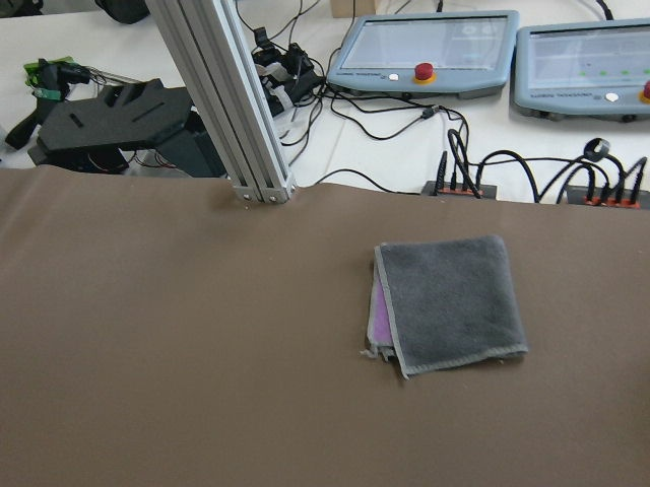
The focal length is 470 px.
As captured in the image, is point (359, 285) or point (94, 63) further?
point (94, 63)

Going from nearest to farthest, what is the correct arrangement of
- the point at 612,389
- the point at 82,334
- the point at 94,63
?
the point at 612,389, the point at 82,334, the point at 94,63

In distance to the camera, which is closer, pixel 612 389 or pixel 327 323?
pixel 612 389

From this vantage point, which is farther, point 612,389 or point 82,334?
point 82,334

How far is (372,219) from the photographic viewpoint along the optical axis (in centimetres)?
50.3

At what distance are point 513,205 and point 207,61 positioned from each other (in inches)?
12.76

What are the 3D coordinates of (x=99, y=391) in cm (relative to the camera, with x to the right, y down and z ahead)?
(-21.4, 14.1, 44.2)

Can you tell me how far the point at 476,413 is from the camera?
0.366 meters

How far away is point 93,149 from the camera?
66.6cm

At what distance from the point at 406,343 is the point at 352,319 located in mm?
57

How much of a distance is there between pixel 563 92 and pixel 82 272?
68.1 centimetres

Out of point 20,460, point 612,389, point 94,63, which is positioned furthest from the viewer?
point 94,63

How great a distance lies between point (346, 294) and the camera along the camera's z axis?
453mm

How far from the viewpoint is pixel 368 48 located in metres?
0.847

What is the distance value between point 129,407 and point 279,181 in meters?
0.267

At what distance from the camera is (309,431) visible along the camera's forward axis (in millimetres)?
383

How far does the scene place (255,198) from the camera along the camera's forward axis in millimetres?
547

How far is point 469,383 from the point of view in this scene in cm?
38.2

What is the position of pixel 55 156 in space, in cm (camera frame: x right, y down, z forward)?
(-39.4, -12.4, 68.3)

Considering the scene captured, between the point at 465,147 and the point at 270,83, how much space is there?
13.58 inches

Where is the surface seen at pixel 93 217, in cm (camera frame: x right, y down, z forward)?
(-29.3, -3.1, 59.3)

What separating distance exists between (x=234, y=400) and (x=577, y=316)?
303mm

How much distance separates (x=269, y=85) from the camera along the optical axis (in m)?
0.797
